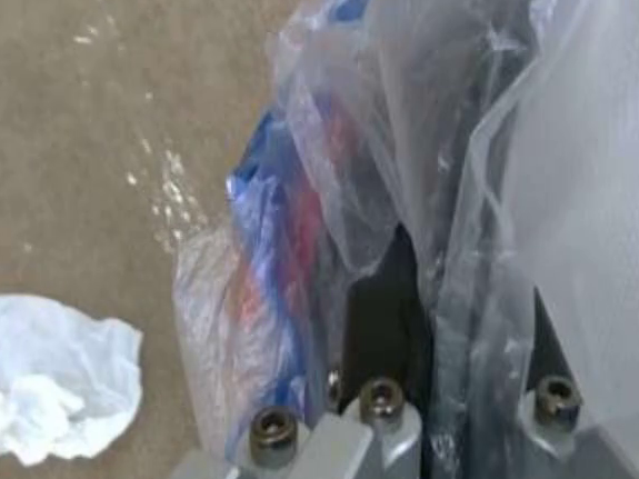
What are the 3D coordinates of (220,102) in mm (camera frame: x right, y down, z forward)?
(-83, -88, 486)

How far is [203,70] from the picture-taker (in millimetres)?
482

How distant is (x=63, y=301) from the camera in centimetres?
43.9

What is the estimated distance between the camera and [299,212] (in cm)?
14.8

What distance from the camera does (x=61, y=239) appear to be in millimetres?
442

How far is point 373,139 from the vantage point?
134 millimetres

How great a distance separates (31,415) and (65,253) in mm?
92

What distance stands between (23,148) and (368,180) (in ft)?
1.266

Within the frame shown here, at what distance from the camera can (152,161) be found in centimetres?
46.4

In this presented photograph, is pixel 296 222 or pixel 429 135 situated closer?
pixel 429 135

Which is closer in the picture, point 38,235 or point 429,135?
point 429,135

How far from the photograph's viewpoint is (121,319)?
17.67 inches

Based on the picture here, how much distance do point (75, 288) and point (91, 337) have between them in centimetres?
3.2

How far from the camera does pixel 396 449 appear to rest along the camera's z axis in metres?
0.091

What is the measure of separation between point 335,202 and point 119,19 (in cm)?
38.6

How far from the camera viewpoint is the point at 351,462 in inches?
3.13

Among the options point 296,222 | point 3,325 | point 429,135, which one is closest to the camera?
point 429,135

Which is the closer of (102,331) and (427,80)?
(427,80)

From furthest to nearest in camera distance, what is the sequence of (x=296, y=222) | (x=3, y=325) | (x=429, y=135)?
(x=3, y=325), (x=296, y=222), (x=429, y=135)

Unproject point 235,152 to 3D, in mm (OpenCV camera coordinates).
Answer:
(-72, -56, 488)

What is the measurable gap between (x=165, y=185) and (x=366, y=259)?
0.363m

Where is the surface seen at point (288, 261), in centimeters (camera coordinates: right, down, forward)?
(-0.8, 0.5, 14.8)

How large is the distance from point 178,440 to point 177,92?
0.709 ft
